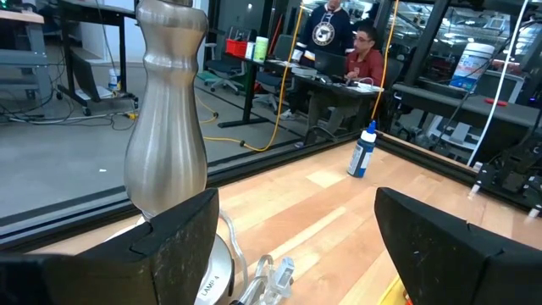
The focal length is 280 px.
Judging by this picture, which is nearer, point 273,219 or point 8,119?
point 273,219

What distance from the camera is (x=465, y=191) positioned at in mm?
624

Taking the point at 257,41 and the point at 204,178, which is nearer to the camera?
the point at 204,178

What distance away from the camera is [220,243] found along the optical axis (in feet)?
0.913

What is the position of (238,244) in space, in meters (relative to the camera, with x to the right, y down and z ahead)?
(-0.042, 0.108, 0.332)

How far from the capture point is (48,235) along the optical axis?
28.2cm

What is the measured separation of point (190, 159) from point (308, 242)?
0.239 meters

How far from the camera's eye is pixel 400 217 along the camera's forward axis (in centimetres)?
8.7

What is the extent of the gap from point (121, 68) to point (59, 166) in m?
1.418

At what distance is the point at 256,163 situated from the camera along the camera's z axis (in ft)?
1.684

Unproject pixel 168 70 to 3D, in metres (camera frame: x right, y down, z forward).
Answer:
(-0.059, -0.048, 0.154)

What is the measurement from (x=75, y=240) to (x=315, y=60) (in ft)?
7.316

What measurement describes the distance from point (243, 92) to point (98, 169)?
98.17 inches

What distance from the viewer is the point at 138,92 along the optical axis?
3.027 meters

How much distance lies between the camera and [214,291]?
0.221 metres

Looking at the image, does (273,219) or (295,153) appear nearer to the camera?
(273,219)

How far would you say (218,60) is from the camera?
13.402ft

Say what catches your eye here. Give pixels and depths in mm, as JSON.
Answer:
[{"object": "lamp", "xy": [165, 110], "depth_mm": 161}]
